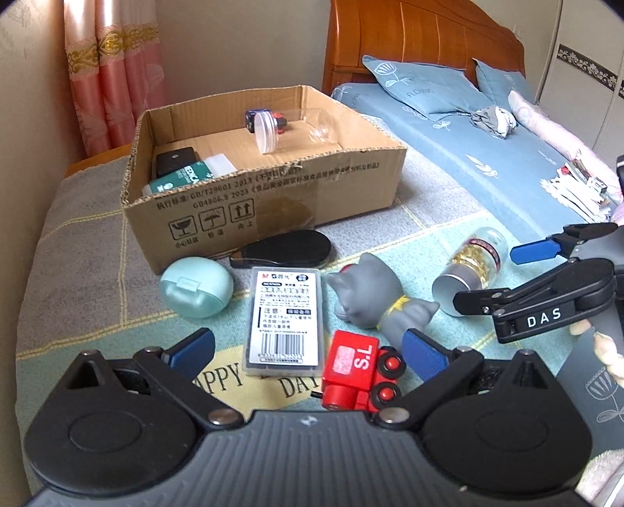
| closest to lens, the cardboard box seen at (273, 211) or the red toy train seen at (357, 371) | The red toy train. |
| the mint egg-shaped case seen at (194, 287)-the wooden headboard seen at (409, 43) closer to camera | The mint egg-shaped case. |
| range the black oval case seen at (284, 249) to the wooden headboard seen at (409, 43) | 140.8 cm. |
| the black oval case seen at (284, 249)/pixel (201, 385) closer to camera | Pixel (201, 385). |
